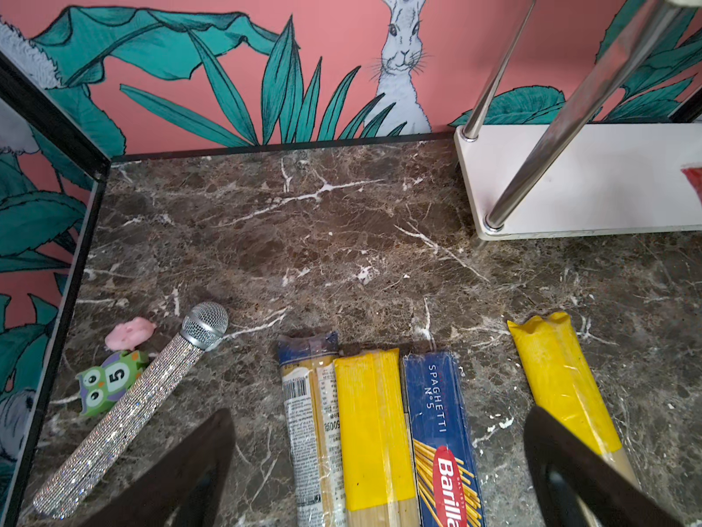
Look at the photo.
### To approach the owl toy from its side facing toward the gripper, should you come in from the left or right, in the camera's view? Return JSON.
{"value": "right"}

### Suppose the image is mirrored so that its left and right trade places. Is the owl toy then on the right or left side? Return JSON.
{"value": "right"}

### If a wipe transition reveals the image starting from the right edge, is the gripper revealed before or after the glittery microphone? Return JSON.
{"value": "before"}

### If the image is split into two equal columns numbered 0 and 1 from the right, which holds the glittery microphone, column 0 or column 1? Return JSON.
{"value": "column 1"}

